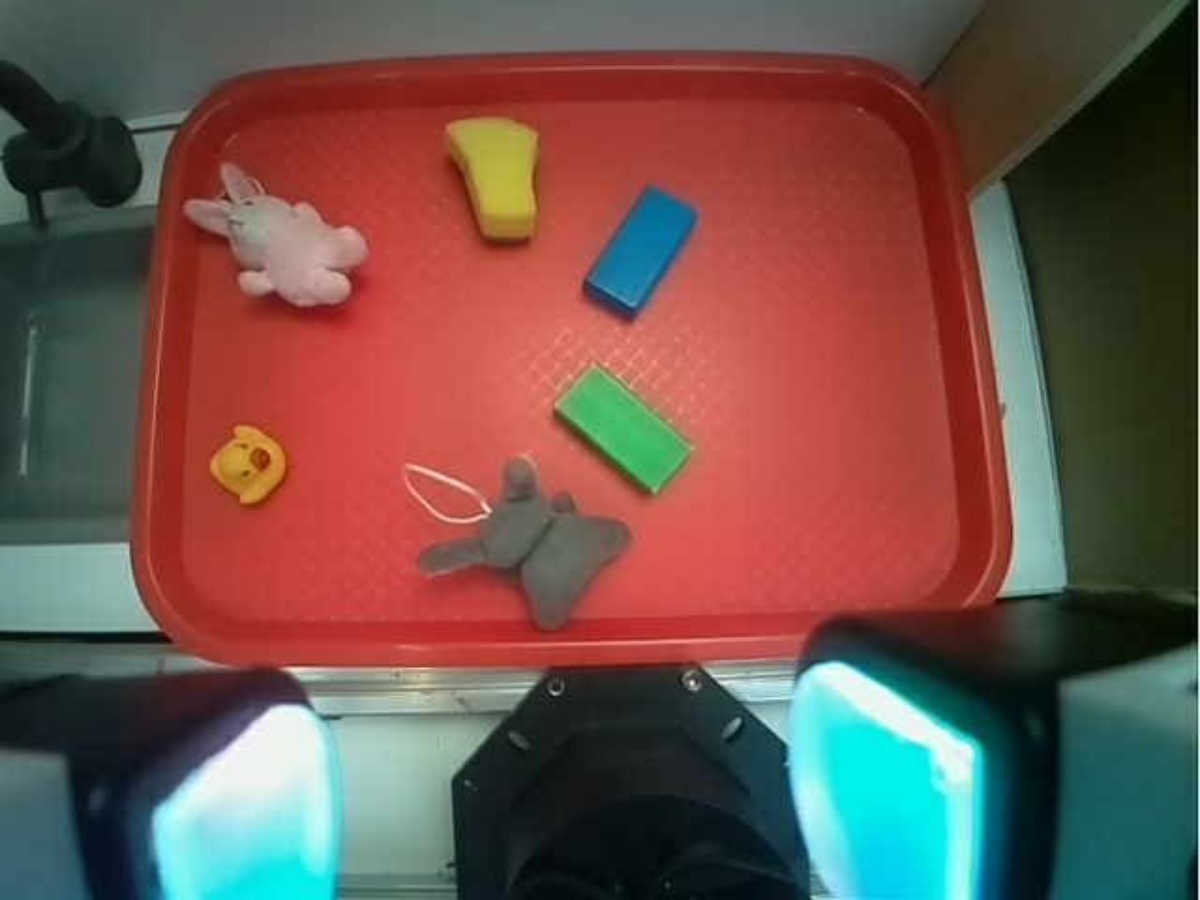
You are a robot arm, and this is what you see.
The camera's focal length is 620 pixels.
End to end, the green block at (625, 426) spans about 6 cm.
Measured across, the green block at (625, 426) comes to 3 cm.
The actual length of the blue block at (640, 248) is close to 6 cm.
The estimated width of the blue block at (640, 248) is 3 cm.
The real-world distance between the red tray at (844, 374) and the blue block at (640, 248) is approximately 12 cm.
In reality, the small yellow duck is 3 cm wide.
